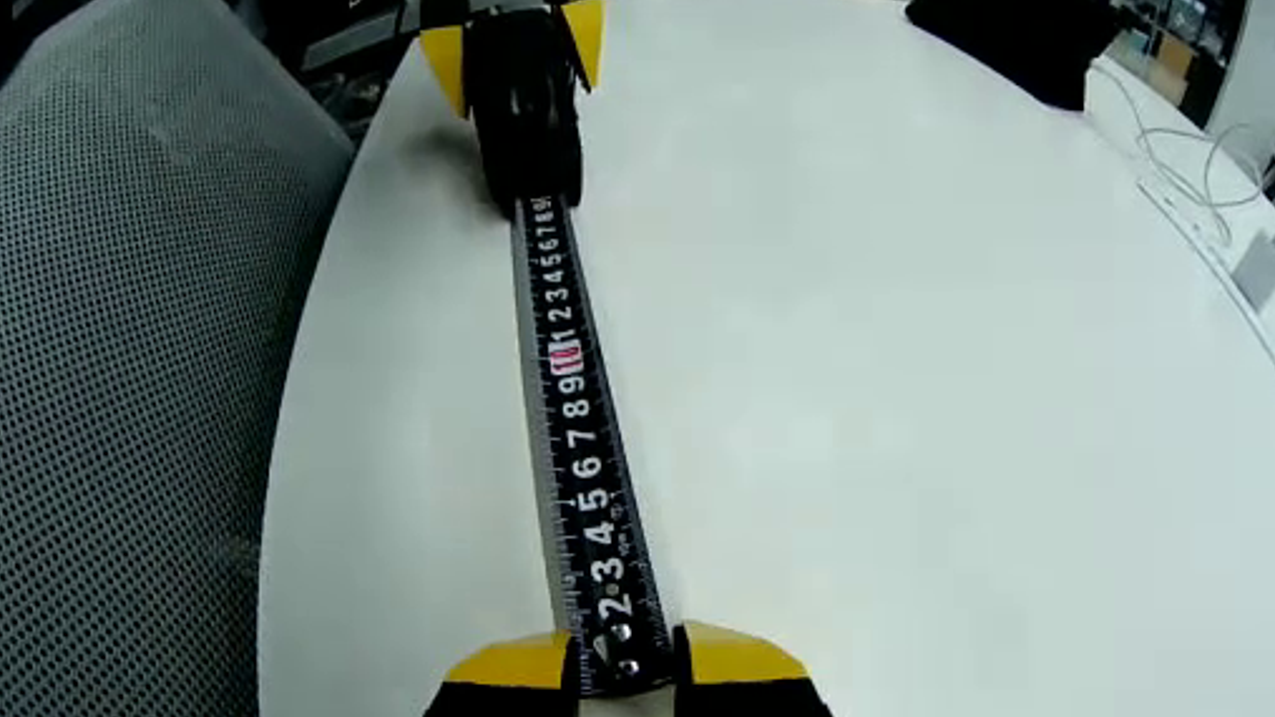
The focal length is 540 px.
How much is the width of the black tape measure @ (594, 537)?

2.5 centimeters, roughly.

